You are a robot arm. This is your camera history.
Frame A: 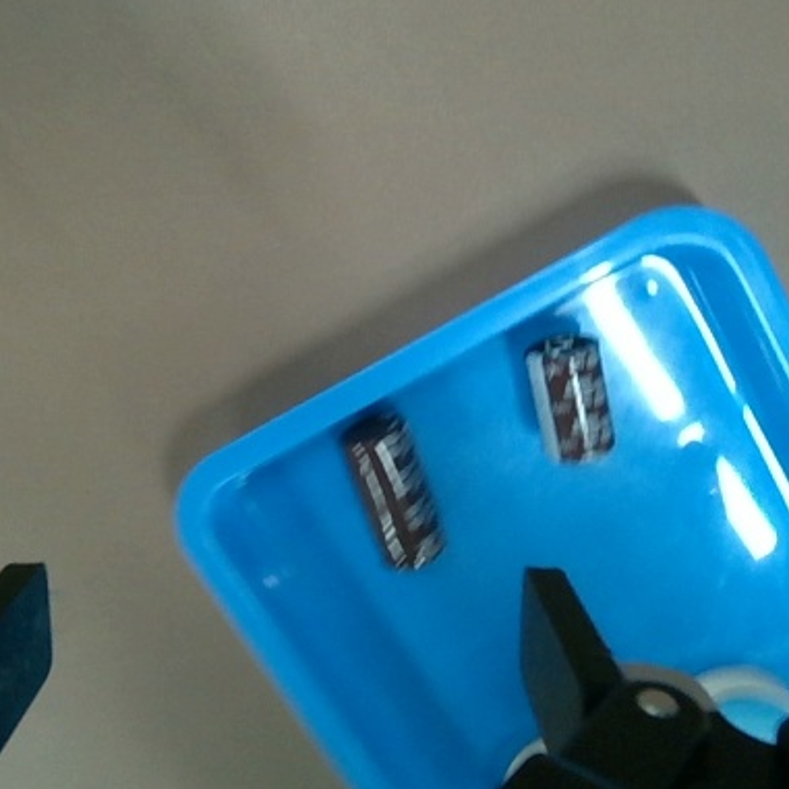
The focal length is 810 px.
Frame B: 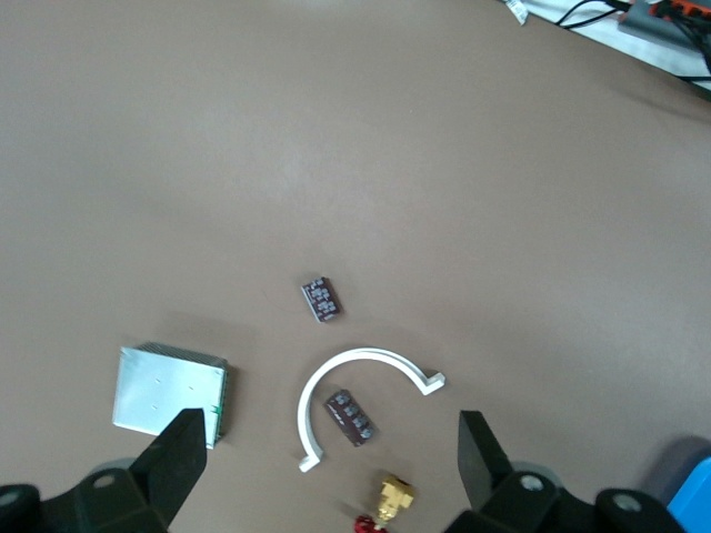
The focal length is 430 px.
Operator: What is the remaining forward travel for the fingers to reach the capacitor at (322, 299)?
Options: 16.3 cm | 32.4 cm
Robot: 32.4 cm
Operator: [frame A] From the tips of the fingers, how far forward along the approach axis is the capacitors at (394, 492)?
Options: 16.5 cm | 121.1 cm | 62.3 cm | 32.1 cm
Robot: 16.5 cm
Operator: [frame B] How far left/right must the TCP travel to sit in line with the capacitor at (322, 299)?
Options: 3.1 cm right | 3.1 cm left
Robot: 3.1 cm left
